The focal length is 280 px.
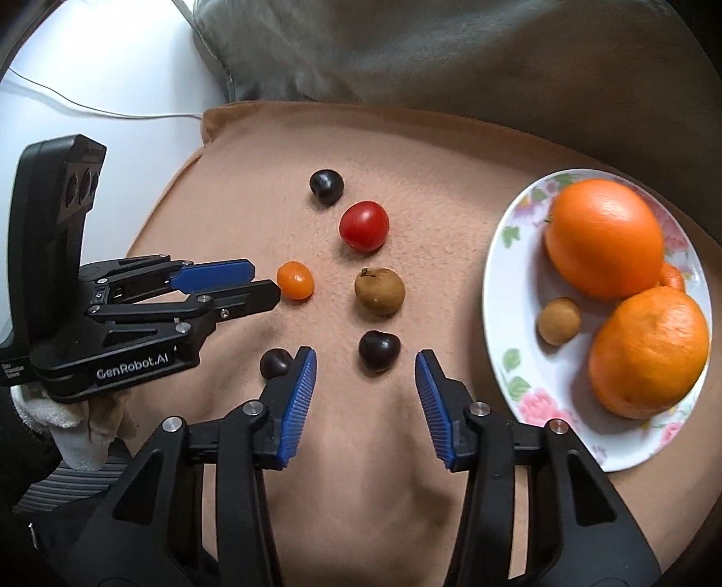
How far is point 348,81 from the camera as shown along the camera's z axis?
8.00 inches

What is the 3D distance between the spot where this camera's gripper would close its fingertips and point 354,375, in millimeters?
37

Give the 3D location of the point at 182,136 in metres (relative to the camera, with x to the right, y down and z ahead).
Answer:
(-0.257, -0.211, 0.294)

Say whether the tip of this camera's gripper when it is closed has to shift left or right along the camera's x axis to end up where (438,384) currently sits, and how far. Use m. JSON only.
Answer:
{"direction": "right", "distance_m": 0.026}

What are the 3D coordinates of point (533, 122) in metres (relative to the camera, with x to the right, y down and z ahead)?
(0.121, -0.115, 0.145)

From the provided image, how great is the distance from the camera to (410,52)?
0.476ft

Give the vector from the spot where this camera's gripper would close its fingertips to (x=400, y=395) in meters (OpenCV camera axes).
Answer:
(0.020, 0.027, 0.020)

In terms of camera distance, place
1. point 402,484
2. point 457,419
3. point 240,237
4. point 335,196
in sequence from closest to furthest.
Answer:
point 457,419 < point 402,484 < point 335,196 < point 240,237

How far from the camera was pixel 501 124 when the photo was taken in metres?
0.167

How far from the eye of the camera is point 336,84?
0.214 m

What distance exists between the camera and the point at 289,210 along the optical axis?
0.226m

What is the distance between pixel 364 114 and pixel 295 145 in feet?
0.256

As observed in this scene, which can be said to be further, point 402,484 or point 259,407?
point 402,484

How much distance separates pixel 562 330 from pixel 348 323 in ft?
0.416

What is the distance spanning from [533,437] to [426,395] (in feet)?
0.146

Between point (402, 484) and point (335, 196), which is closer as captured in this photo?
point (402, 484)

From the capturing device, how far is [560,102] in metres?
0.114

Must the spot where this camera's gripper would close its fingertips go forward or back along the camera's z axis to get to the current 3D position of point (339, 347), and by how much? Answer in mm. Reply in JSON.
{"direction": "forward", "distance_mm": 42}

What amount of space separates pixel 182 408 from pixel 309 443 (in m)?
0.132

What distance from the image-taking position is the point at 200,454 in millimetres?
60

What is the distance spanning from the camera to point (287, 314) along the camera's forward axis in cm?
19.1

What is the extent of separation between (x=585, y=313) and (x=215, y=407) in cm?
26.5

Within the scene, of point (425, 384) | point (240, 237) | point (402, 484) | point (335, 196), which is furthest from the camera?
point (240, 237)

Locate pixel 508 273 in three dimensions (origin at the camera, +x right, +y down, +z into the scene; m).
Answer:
(0.076, -0.006, 0.132)

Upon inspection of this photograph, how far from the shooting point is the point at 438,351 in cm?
15.2

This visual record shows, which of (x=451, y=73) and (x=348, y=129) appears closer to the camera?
(x=451, y=73)

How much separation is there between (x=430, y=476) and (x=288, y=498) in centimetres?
9.5
